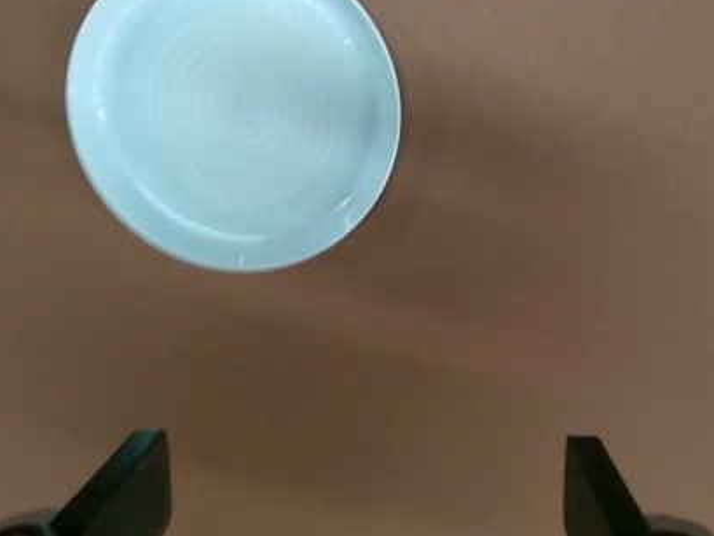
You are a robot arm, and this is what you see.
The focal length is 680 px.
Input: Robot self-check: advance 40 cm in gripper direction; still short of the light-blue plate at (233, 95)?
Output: no
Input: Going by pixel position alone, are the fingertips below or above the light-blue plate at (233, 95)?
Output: below
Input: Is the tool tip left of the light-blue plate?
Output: no
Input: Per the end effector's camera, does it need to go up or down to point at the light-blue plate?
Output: up
